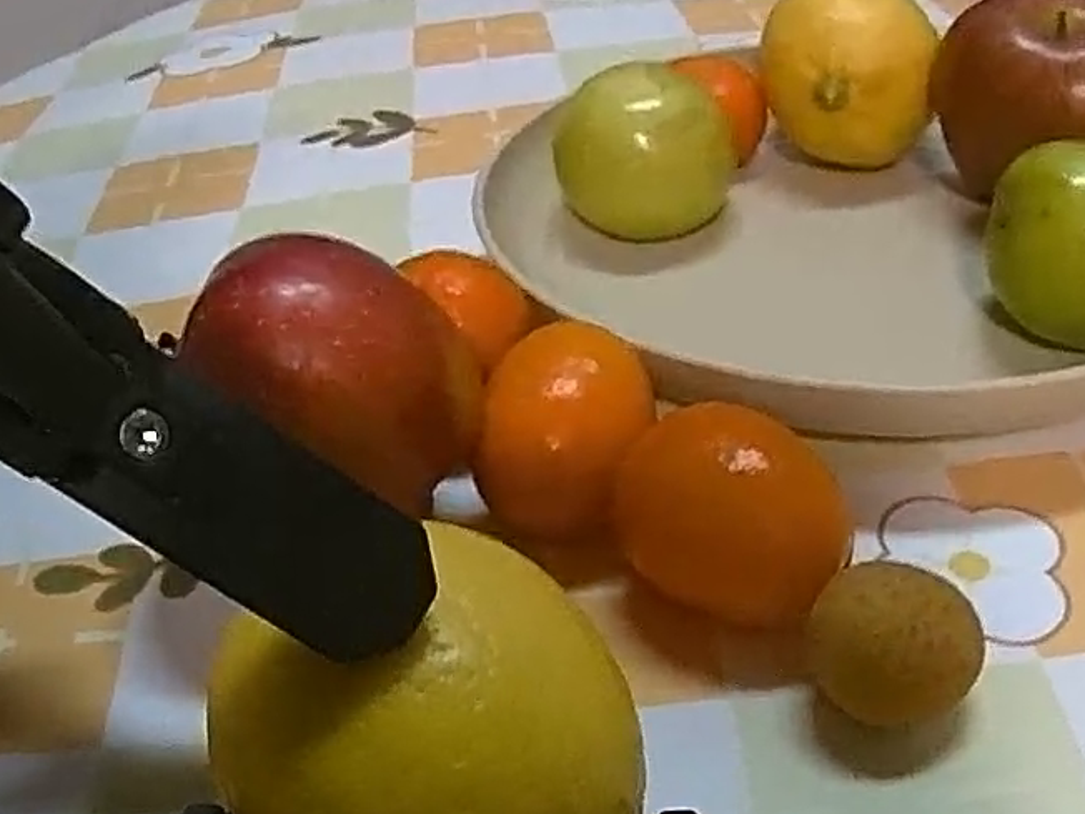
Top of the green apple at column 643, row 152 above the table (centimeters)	4.4
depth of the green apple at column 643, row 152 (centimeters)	29.6
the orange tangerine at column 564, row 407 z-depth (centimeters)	22.2
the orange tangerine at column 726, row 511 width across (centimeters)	4.2
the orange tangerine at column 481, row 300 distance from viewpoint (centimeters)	25.1
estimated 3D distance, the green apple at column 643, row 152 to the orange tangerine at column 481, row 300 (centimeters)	7.8
